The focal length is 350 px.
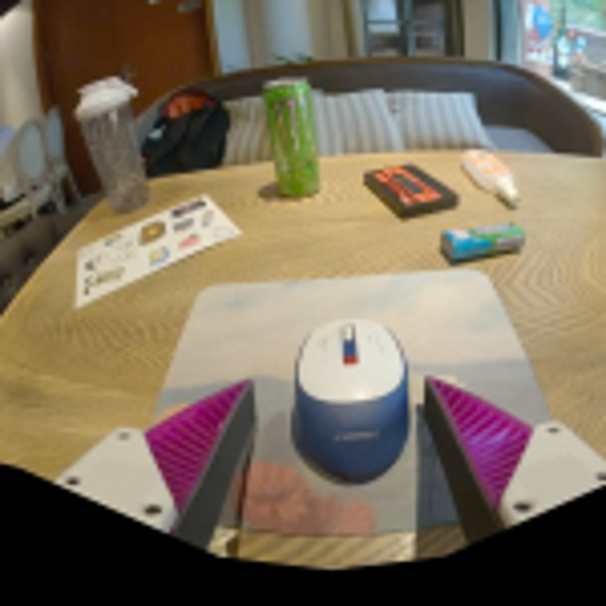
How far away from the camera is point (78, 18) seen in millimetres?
1879

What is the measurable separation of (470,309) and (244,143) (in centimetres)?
120.5

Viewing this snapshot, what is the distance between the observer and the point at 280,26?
2.061 metres

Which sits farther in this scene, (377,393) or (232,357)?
(232,357)

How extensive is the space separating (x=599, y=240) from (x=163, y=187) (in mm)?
659

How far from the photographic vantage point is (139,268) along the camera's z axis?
375 millimetres

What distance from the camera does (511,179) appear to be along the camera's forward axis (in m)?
0.383

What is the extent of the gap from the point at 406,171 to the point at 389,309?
256 millimetres

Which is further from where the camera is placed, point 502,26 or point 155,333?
point 502,26

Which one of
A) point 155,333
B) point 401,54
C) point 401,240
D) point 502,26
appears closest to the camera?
point 155,333

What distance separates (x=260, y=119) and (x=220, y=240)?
3.503 ft

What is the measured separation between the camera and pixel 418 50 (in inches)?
80.31

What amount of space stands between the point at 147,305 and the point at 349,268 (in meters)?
0.199

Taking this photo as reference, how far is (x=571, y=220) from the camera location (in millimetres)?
329

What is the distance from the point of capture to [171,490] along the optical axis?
0.081 m

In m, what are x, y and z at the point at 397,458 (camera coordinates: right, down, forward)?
(0.051, 0.090, 0.181)

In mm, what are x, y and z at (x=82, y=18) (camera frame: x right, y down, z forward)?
(-2163, -2454, 1891)

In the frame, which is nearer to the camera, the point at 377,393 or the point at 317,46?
the point at 377,393

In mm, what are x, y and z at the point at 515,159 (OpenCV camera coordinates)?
(354, -229, 477)

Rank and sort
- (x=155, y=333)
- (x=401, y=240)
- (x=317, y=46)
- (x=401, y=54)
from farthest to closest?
(x=317, y=46) → (x=401, y=54) → (x=401, y=240) → (x=155, y=333)

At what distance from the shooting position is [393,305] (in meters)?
0.279

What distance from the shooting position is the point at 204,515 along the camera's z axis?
0.086 metres

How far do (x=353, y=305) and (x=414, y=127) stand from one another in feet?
3.389
